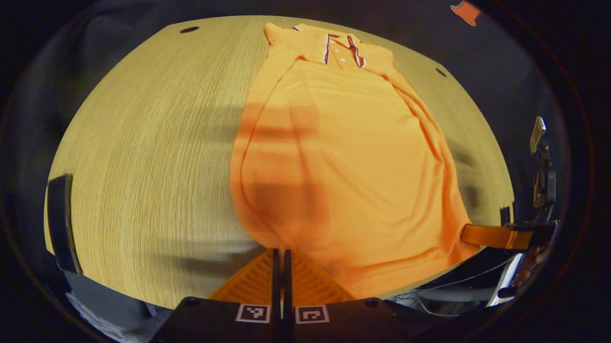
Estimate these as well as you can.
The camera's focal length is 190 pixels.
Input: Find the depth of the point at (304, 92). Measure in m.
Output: 0.240 m
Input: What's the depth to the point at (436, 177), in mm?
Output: 223 mm
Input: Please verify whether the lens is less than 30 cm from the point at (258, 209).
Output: Yes
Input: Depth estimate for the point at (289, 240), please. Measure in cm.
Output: 15.8 cm
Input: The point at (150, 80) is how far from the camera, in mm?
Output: 203 mm
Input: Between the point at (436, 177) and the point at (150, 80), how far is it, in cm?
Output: 47.5 cm
